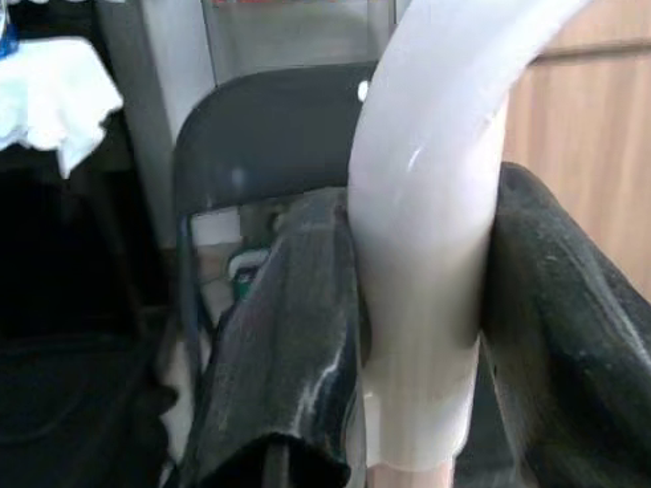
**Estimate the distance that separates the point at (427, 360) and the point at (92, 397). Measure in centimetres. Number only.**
97.1

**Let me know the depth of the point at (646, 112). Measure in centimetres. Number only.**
95.7

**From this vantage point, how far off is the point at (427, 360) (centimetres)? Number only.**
8.6

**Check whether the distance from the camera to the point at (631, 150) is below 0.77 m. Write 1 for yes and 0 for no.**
0

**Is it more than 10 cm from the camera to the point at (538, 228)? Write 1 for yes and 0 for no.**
0

